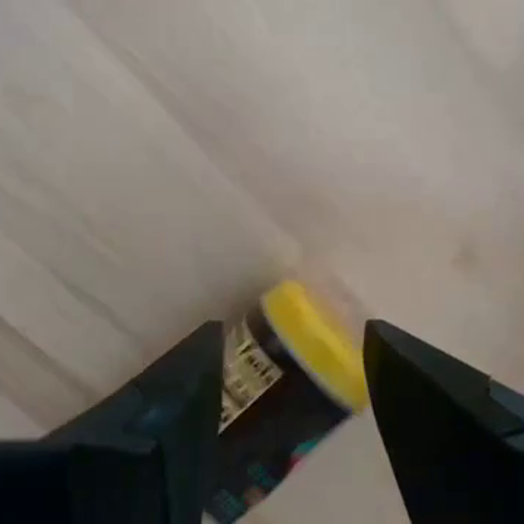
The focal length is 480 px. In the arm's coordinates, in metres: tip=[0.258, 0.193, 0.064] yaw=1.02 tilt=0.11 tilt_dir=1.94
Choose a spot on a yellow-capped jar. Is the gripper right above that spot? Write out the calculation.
Yellow-capped jar: pixel (288, 363)
Going straight down, the gripper lands at: (283, 286)
Gap right in the picture ≈ 0.001 m
Gap up in the picture ≈ -0.018 m
Picture right, in the arm's axes = (cos(yaw), sin(yaw)) = (cos(1.02), sin(1.02)) = (0.523, 0.852)
Picture up, in the arm's axes = (-sin(yaw), cos(yaw)) = (-0.852, 0.523)
Move = gap right × picture right + gap up × picture up = 0.001 × (0.523, 0.852) + (-0.018) × (-0.852, 0.523) = (0.016, -0.009) m
New position = tip + move = (0.258, 0.193) + (0.016, -0.009) = (0.274, 0.184) m
Distance to move = √(0.016² + (-0.009)²) = 0.018 m
Lined up (within 0.02 m)? 0.018 < 0.02, so yes
